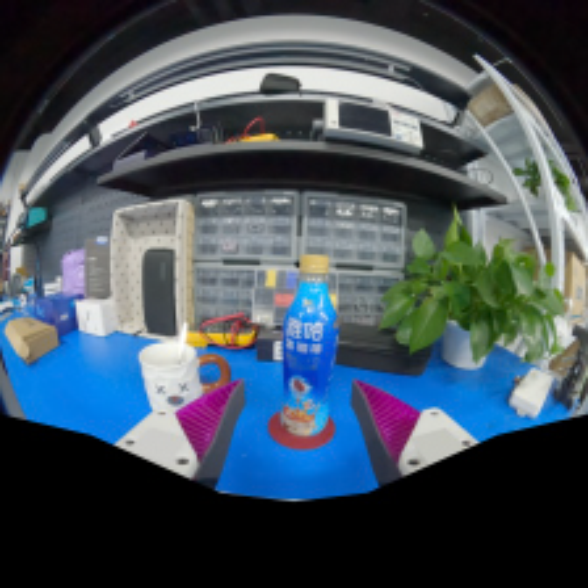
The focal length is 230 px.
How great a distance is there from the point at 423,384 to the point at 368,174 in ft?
1.674

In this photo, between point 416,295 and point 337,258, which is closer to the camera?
point 416,295

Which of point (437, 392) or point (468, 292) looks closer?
point (468, 292)

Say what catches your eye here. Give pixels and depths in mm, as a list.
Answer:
- small red coaster (305, 442): 239 mm
- potted plant (473, 295): 347 mm

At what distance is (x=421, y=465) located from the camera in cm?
5.2

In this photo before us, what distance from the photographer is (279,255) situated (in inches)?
22.37

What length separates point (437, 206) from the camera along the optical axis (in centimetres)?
70.0

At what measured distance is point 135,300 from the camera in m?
0.578

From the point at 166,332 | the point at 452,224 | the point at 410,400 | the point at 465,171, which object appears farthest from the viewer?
the point at 465,171

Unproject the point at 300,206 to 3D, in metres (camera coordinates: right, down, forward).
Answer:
(0.013, -0.217, 0.548)

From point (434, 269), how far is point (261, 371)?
1.326 ft

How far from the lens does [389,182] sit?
22.08 inches

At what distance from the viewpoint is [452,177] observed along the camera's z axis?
39.1 centimetres

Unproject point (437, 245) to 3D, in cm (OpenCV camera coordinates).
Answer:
(53.9, -18.0, 74.0)

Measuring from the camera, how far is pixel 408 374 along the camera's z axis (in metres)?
0.407

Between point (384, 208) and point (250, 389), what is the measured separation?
526mm

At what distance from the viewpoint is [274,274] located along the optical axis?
0.535 meters

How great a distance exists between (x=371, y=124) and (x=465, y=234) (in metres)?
0.328
